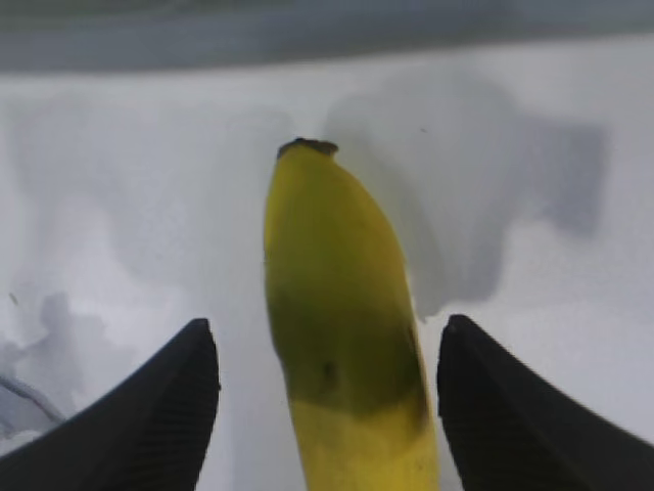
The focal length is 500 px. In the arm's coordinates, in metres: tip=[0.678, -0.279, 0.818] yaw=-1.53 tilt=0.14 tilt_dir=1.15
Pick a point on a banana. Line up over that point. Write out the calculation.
Banana: pixel (342, 348)
Spot straight below the gripper: (324, 331)
Gap right in the image ≈ 0.005 m
Gap up in the image ≈ 0.005 m, after correcting for the viewing angle (in raw pixels, the point is below the landing spot)
Image right, in the arm's axes = (cos(yaw), sin(yaw)) = (cos(-1.53), sin(-1.53)) = (0.041, -0.999)
Image up, in the arm's axes = (-sin(yaw), cos(yaw)) = (0.999, 0.041)
Move = gap right × image right + gap up × image up = 0.005 × (0.041, -0.999) + 0.005 × (0.999, 0.041) = (0.005, -0.005) m
New position = tip + move = (0.678, -0.279) + (0.005, -0.005) = (0.683, -0.284) m
Distance to move = √(0.005² + (-0.005)²) = 0.007 m
Lined up before the move (within 0.02 m)? 0.007 < 0.02, so yes
